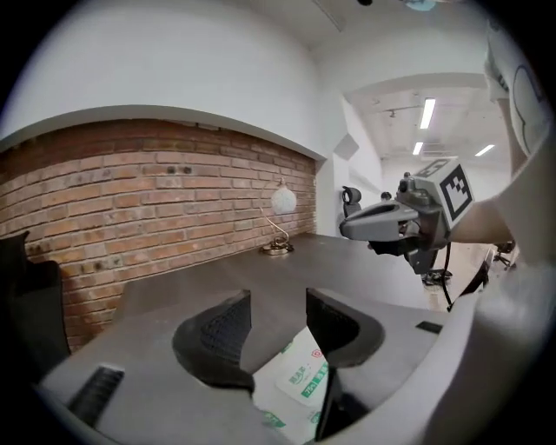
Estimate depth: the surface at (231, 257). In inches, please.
25.7 inches
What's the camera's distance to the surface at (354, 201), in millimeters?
1079 millimeters
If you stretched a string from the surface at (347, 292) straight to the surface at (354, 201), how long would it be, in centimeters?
96.3 centimeters
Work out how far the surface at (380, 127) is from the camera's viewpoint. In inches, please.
93.0 inches
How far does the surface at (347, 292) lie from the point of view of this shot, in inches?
13.5 inches
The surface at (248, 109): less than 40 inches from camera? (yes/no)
yes
